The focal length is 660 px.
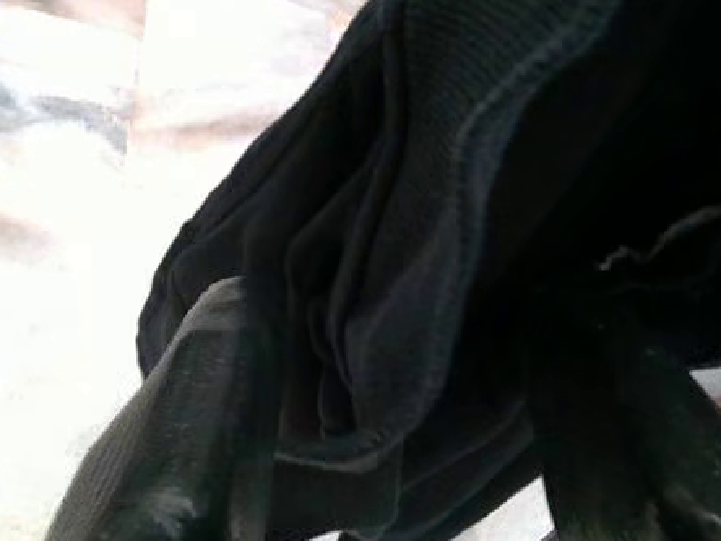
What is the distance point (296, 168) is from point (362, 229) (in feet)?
0.079

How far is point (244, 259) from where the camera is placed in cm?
12.8

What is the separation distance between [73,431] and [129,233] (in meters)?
0.265

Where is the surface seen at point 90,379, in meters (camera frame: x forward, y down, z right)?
(0.744, 0.124, -0.308)

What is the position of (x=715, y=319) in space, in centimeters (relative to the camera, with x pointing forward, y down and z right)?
(9.9, 0.7, 5.4)

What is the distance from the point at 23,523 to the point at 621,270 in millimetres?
721

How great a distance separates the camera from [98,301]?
0.794m

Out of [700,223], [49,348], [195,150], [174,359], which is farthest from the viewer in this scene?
[195,150]

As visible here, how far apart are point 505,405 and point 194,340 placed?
0.169 ft

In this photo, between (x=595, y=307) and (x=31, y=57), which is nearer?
(x=595, y=307)

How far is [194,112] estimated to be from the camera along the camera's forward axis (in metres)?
0.981

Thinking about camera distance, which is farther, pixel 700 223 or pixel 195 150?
pixel 195 150

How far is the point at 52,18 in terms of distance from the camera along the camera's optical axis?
998 mm

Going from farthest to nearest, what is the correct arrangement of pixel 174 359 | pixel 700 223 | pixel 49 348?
pixel 49 348 > pixel 700 223 > pixel 174 359

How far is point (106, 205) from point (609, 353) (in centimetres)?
87.4

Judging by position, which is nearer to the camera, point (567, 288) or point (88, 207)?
point (567, 288)

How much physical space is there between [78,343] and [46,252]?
0.432 ft

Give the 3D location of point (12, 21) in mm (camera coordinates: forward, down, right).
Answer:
(973, -374, -524)

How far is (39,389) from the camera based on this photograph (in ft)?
2.375

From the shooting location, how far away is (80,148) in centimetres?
89.5

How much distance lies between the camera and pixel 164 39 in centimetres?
104.0

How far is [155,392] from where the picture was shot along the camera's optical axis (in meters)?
0.066

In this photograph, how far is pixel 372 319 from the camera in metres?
0.090
